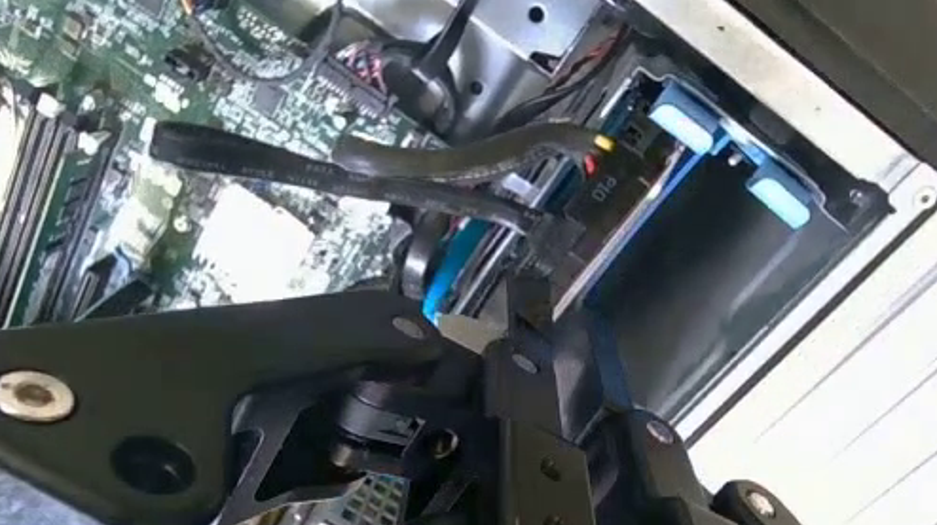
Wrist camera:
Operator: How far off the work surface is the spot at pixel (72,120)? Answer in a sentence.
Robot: Its height is 0.021 meters.
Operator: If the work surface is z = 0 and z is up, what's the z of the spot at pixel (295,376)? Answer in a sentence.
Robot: Its height is 0.264 meters.
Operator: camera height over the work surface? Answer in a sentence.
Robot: The camera is at 0.338 meters.
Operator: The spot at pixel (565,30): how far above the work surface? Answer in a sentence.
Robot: Its height is 0.093 meters.
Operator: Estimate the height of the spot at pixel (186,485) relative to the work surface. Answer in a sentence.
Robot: It's 0.285 meters up.
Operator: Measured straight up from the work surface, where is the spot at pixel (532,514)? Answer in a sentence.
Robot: It's 0.275 meters up.
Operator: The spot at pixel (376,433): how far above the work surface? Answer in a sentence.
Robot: Its height is 0.254 meters.
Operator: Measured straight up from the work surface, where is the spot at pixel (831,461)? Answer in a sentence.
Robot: Its height is 0.000 meters.
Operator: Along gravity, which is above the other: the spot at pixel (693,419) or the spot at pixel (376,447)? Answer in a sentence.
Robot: It's the spot at pixel (376,447).
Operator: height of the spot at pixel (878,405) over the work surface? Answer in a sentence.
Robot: Its height is 0.000 meters.
